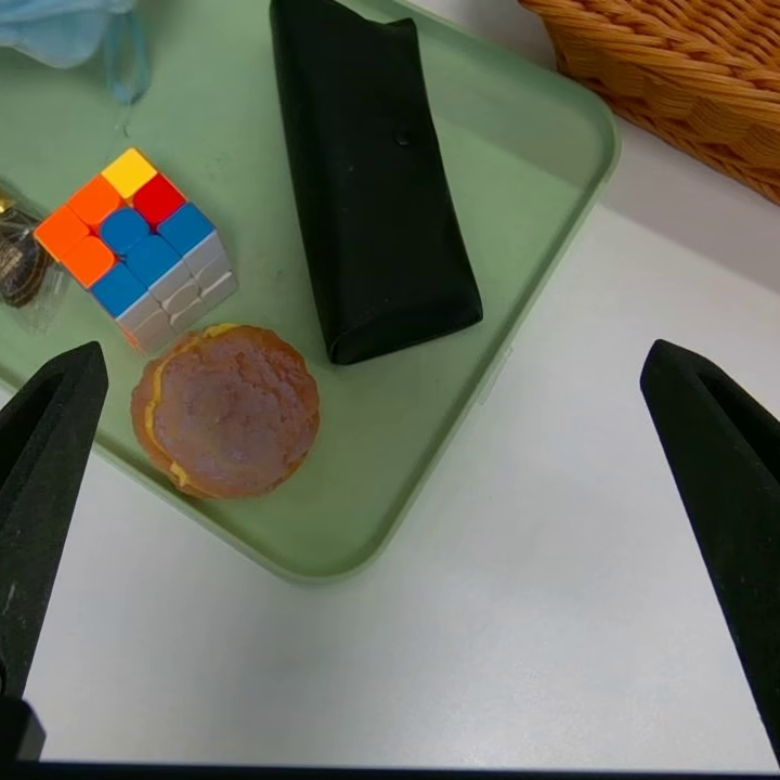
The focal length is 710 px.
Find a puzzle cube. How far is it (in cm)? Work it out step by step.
Pixel: (129, 236)
Endpoints: (83, 187), (201, 315)
Size in the image = sqrt((201 - 83)^2 + (315 - 187)^2) = 174 px
True size ≈ 7.4 cm
Depth = focal length * true size / size in the image = 710 * 7.4 / 174 = 30.2 cm
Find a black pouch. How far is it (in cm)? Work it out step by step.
Pixel: (394, 285)
Endpoints: (294, 186), (439, 151)
Size in the image = sqrt((439 - 294)^2 + (186 - 151)^2) = 149 px
True size ≈ 6.7 cm
Depth = focal length * true size / size in the image = 710 * 6.7 / 149 = 31.9 cm
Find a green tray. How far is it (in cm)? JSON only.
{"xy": [33, 117], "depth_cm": 36.7}
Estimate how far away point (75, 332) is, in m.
0.337
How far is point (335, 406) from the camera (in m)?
0.320
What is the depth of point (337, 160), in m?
0.305
